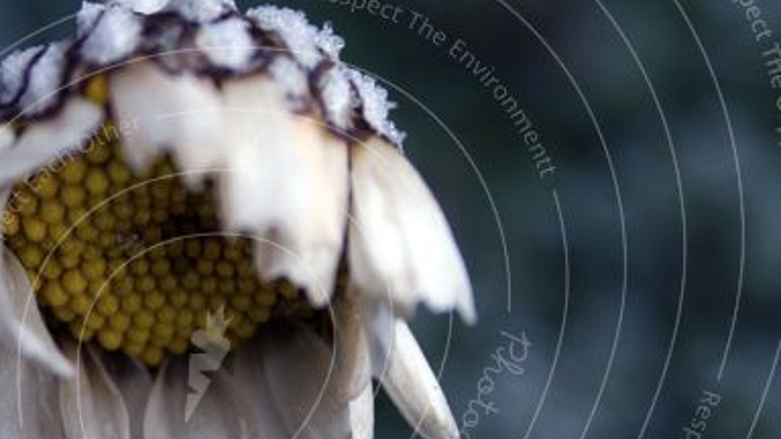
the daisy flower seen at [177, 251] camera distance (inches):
5.7
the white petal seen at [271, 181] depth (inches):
5.2
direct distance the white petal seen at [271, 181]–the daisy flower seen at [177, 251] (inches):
0.6
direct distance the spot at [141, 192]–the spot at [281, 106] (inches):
0.5
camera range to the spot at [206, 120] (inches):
5.2
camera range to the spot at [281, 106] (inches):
5.2
